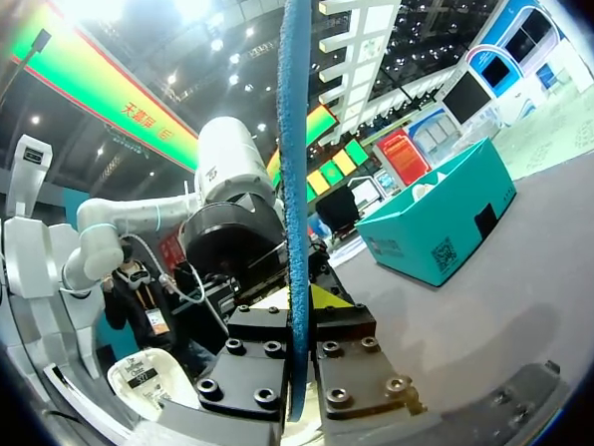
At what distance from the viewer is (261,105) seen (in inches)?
249.58

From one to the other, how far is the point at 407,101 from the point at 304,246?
34.612 ft

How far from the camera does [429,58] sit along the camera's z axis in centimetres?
569.0

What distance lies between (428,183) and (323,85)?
25.229 ft

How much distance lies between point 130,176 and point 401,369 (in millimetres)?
7933

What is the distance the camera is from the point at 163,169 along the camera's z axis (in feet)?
19.71

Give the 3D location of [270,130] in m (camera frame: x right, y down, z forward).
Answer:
(-1.021, -3.508, 7.447)

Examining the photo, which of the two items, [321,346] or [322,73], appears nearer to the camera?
[321,346]

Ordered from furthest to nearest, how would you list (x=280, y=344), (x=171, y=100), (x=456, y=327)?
(x=171, y=100), (x=456, y=327), (x=280, y=344)

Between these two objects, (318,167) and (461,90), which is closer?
(461,90)

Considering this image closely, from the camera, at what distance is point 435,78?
6301mm

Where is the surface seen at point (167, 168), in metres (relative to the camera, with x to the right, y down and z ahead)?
(-4.424, -1.800, 6.076)

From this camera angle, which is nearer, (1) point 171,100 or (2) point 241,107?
(1) point 171,100

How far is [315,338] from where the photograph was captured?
7.7cm

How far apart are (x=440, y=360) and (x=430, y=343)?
0.04 m

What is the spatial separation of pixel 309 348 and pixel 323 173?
27.924 ft

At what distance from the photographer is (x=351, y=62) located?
18.728ft

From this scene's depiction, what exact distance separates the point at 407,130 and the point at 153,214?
835.4cm

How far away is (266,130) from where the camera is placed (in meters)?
7.37

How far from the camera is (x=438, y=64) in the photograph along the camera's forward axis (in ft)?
18.82

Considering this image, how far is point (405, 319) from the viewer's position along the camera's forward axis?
0.26 m

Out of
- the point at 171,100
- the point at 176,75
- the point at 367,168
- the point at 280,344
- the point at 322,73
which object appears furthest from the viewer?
the point at 367,168

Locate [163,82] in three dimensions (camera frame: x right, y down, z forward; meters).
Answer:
(-3.591, -3.648, 3.845)
